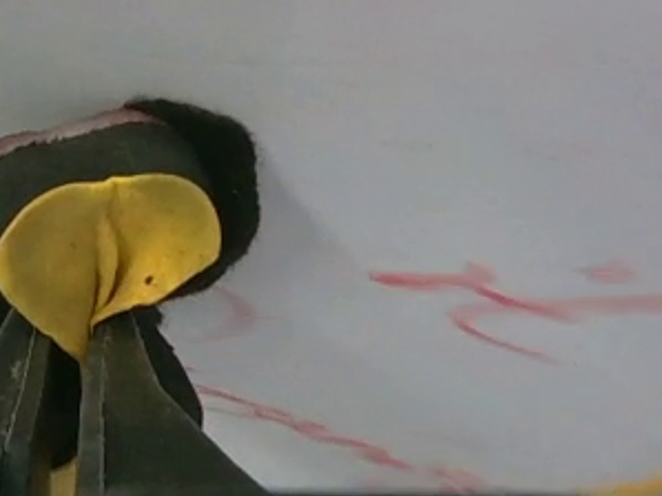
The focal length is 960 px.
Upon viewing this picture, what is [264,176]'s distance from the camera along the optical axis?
0.138 meters

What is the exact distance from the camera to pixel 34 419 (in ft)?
0.306

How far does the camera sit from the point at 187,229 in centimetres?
12.7

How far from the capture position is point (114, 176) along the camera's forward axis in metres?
0.122

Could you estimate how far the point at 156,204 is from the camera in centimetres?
12.4
